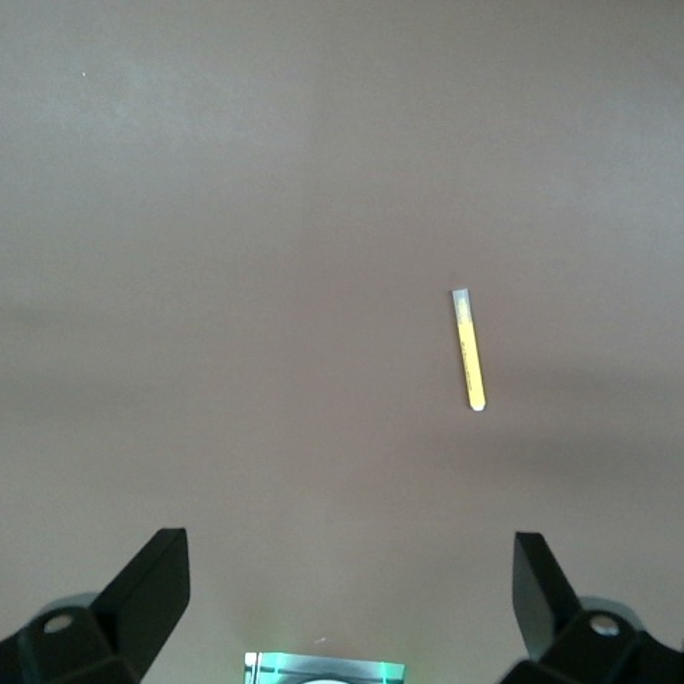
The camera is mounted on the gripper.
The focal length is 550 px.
- Would a 99 cm advance of the TCP along its approach vector fall short of the yellow pen?
- no
- Would a move to the left bring the gripper in line with the yellow pen?
- no
- Where is the yellow pen vertically relative to where my hand is pointing, in the wrist camera image?
- 0.6 cm up
